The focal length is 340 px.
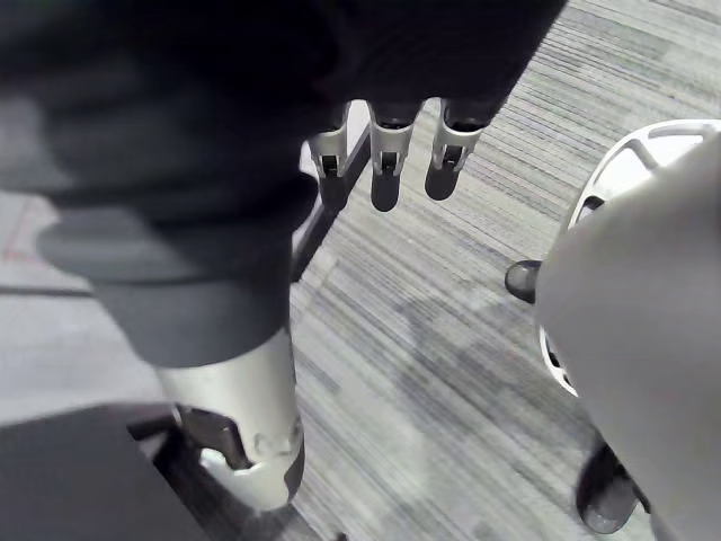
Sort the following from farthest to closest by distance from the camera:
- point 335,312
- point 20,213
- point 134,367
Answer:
point 335,312 → point 134,367 → point 20,213

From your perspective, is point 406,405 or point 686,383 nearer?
point 686,383

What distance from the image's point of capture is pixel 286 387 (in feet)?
0.228

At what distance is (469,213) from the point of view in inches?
24.58

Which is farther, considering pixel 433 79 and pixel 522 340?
pixel 522 340

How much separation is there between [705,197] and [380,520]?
0.723 metres

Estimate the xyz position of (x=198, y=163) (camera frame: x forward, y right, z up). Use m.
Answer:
(0.042, -0.019, 0.014)

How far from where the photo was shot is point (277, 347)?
65 mm

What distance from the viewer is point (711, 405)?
0.344 ft

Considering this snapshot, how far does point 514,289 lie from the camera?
57.9 centimetres

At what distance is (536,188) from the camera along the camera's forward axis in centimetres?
58.6

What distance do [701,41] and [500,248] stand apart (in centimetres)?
44.3

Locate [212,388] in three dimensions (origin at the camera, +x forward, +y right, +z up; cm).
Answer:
(6.0, -2.5, -1.9)

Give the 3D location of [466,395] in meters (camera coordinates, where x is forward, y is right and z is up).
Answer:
(0.607, 0.205, -0.201)

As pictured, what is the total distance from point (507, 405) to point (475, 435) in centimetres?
7.8

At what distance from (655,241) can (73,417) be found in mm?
674

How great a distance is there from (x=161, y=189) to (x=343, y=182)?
0.100 metres

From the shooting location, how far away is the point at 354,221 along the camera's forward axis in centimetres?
71.0

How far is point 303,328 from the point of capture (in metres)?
0.735

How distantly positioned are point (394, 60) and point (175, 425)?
76.9 centimetres

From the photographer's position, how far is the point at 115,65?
4.5 centimetres

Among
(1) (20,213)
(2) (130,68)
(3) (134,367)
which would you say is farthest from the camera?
(3) (134,367)

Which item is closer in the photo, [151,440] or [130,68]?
[130,68]
